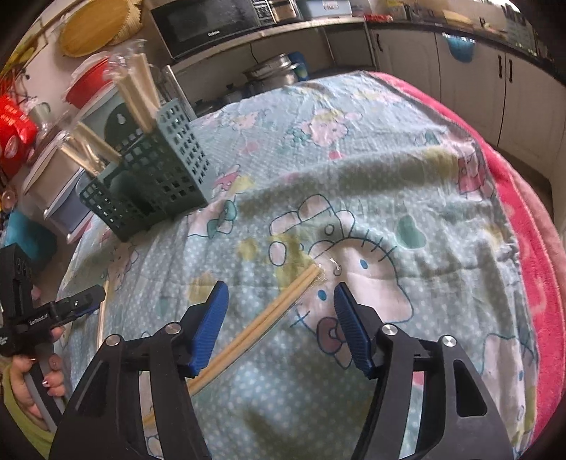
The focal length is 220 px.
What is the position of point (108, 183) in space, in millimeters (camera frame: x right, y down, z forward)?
(-207, -60, 195)

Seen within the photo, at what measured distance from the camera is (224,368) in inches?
4.62

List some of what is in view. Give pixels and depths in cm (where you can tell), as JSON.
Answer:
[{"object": "microwave", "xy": [209, 25]}, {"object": "cloth", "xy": [353, 170], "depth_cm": 17.8}]

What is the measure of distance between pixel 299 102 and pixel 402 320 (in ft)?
1.32

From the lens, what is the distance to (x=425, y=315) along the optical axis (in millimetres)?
100

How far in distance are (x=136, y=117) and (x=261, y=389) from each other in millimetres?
234

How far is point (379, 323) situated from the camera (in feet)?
0.26

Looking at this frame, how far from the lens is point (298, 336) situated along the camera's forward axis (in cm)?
12.0

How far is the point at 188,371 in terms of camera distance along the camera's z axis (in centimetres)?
5.9

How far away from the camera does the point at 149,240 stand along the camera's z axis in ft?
0.78

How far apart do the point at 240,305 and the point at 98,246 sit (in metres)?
0.35

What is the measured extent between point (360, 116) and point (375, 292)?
25.1 cm

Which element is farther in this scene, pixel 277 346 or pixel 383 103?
pixel 383 103

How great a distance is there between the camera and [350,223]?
159 mm

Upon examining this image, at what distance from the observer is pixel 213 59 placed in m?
0.83

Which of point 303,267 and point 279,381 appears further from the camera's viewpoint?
point 303,267

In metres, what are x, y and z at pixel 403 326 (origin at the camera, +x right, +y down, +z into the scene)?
(0.070, 0.053, 0.102)

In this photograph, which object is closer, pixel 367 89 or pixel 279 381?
pixel 279 381
